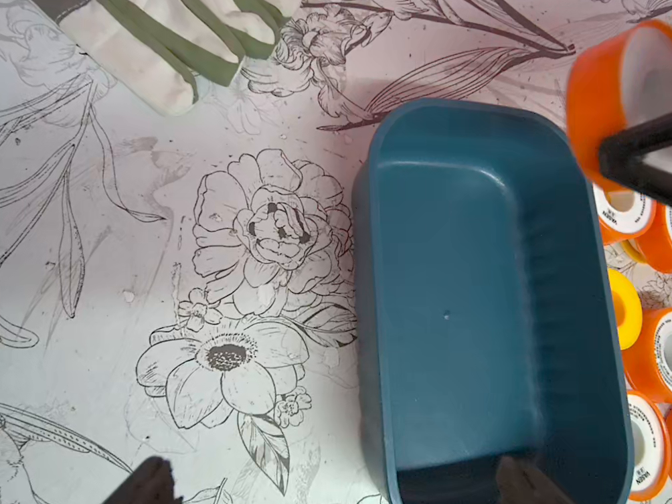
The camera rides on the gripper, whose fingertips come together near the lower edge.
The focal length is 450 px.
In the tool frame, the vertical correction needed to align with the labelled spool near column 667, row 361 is 6.9 in down.
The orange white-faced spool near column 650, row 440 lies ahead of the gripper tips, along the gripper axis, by 6.8 in.
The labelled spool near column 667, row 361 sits 15.6 in from the gripper's fingertips.
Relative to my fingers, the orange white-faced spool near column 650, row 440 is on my right.
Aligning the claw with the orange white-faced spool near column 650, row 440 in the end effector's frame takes 9.2 in to the right and 7.7 in down.
